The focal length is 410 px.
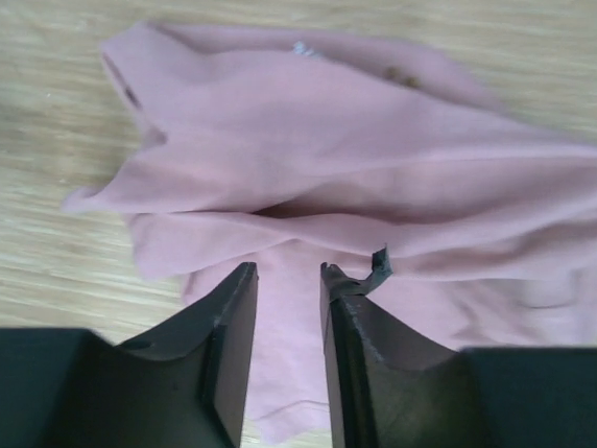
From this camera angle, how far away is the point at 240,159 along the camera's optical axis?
23.9 cm

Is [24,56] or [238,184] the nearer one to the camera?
[238,184]

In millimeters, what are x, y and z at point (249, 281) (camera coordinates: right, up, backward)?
(-15, -18, -126)

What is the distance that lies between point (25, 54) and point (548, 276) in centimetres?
38.8

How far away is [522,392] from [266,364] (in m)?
0.303

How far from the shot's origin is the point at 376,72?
0.269 m

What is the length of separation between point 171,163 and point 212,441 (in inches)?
7.83

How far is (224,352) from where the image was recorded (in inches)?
3.39

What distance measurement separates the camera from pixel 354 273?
10.70 inches

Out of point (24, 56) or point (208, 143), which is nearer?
point (208, 143)

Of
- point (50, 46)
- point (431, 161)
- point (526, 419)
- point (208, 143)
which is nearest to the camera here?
point (526, 419)

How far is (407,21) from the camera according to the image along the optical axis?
0.860 feet

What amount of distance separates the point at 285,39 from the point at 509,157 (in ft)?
0.534

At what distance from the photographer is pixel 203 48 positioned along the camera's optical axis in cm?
27.4

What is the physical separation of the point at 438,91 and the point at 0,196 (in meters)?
0.327

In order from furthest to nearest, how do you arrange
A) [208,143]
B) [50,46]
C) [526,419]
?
[50,46], [208,143], [526,419]

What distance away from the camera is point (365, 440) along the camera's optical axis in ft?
0.223

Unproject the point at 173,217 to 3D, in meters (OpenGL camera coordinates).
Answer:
(-0.082, 0.004, -0.266)

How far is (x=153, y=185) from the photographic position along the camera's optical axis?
10.01 inches

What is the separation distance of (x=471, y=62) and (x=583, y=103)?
3.08 inches

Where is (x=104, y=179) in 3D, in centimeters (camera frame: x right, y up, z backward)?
(-14.2, 3.3, -29.7)

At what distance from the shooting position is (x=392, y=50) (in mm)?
266

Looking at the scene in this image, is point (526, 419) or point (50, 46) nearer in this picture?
point (526, 419)
